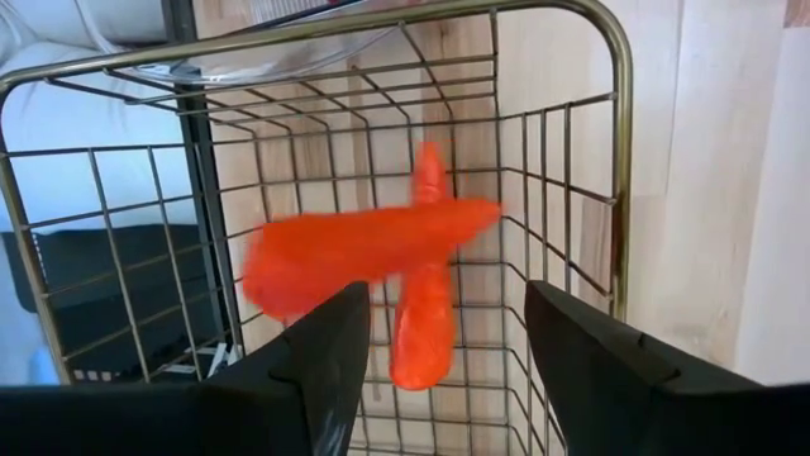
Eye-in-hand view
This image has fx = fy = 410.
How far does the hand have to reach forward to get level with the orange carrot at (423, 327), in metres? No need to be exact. approx. 0.09 m
